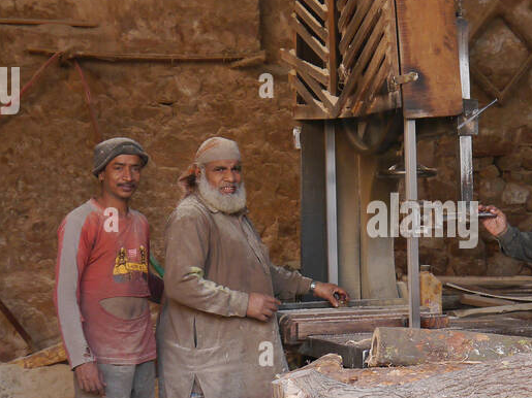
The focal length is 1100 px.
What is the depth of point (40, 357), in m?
6.875
